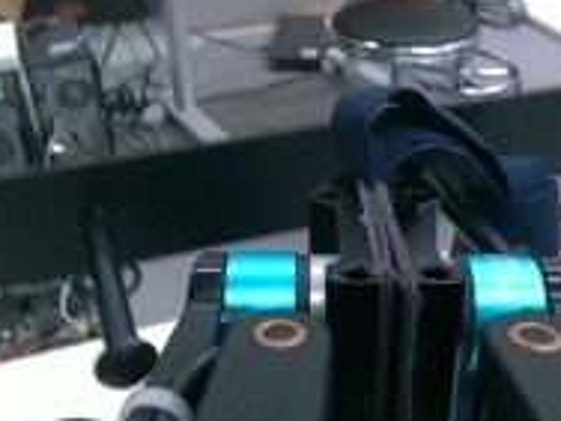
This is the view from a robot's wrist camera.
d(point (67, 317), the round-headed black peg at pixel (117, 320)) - 128 cm
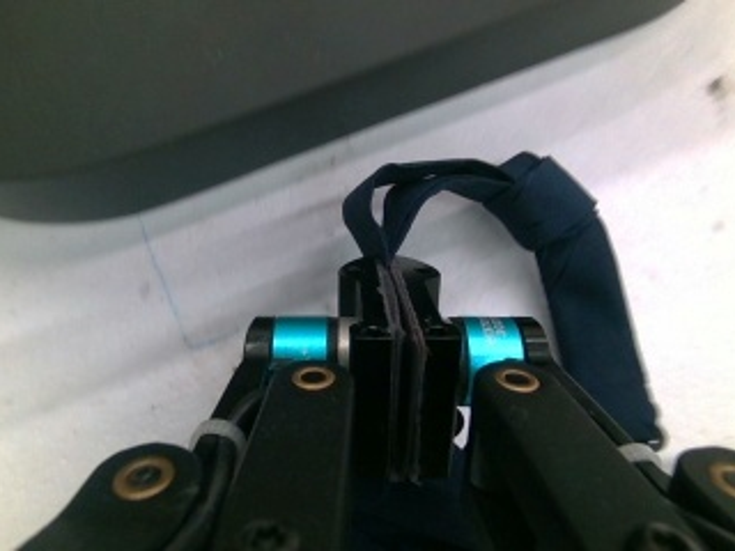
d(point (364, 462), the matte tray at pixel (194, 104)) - 11 cm
